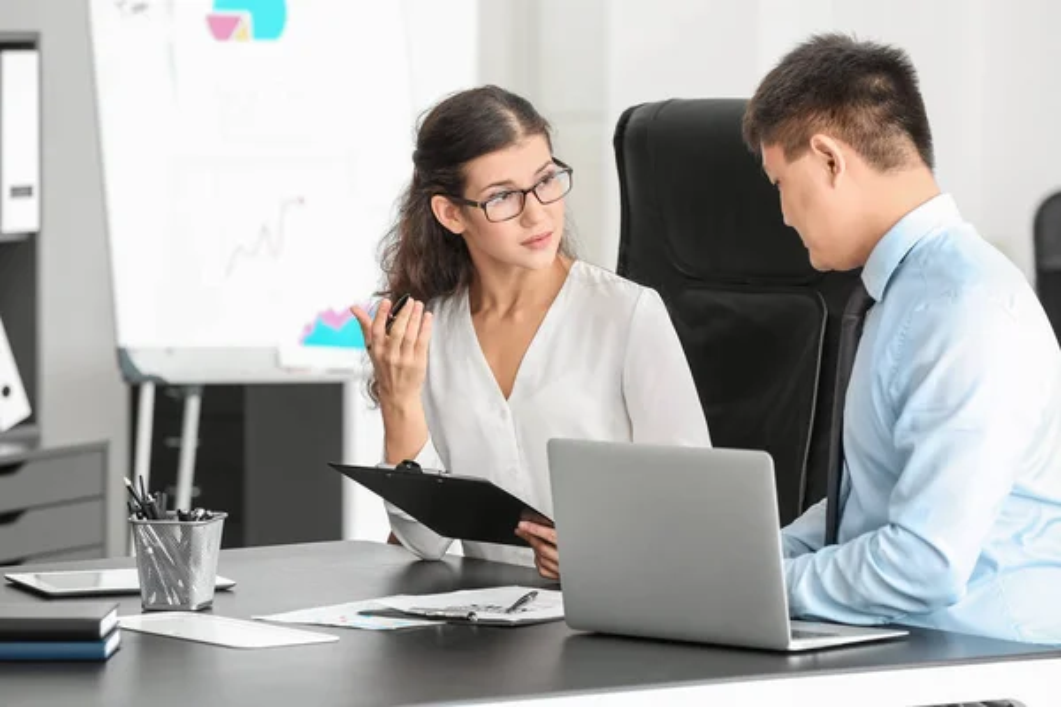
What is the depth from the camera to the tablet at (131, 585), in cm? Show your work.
Edges: (14, 586), (227, 577)
Actual span parallel to the image plane ≈ 23.7 cm
Span in the image = √((227 − 14)² + (586 − 577)²) = 213 px
Focal length ≈ 3150 px
Depth = focal length × actual span ÷ span in the image = 3150 × 23.7 ÷ 213 = 350.5 cm
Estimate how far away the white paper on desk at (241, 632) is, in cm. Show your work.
Edges: (120, 617), (315, 643)
Actual span parallel to the image plane ≈ 20.2 cm
Span in the image = √((315 − 120)² + (643 − 617)²) = 197 px
Depth = focal length × actual span ÷ span in the image = 3150 × 20.2 ÷ 197 = 323.0 cm
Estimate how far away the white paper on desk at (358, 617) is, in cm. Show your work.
Edges: (260, 620), (431, 620)
Actual span parallel to the image plane ≈ 17.9 cm
Span in the image = 431 − 260 = 171 px
Depth = focal length × actual span ÷ span in the image = 3150 × 17.9 ÷ 171 = 329.7 cm
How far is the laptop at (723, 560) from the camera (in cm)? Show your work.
Edges: (563, 611), (906, 631)
Actual span parallel to the image plane ≈ 34.2 cm
Span in the image = √((906 − 563)² + (631 − 611)²) = 344 px
Depth = focal length × actual span ÷ span in the image = 3150 × 34.2 ÷ 344 = 313.2 cm
